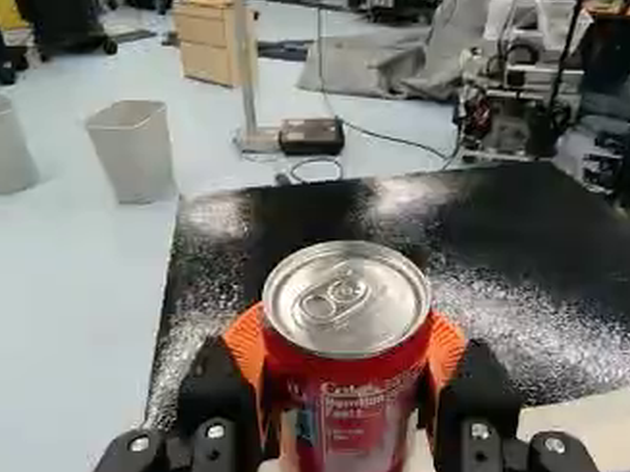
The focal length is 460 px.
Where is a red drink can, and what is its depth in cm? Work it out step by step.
Location: (343, 305)
Opposite edges: (272, 381), (417, 381)
Size in pixels = 417 - 272 = 145 px
Actual size ~ 4.9 cm
Distance from the camera = focal length * actual size / size in pixels = 460 * 4.9 / 145 = 15.5 cm
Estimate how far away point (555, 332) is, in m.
0.352
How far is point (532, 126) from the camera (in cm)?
222.7
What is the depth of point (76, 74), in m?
3.666
